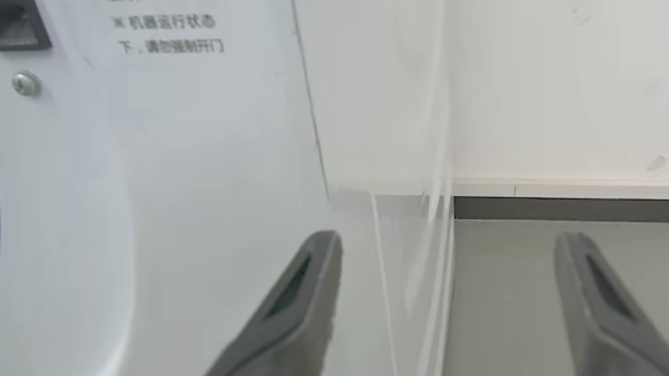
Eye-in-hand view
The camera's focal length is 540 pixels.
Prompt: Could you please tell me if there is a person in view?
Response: No, there isn't.

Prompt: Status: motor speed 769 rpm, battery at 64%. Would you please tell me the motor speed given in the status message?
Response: 769 rpm

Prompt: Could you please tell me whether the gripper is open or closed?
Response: The gripper is open.

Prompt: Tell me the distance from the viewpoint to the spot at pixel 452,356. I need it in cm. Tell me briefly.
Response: Somewhere near 64.1 centimetres.

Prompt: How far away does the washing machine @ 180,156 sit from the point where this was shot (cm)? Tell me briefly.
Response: Estimated at 18.0 centimetres.

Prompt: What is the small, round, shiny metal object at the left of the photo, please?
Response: It looks like a screw.

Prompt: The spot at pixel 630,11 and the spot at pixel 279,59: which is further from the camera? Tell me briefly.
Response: Looks like the spot at pixel 630,11.

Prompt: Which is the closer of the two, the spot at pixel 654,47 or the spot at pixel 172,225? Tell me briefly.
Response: The spot at pixel 172,225, I think.

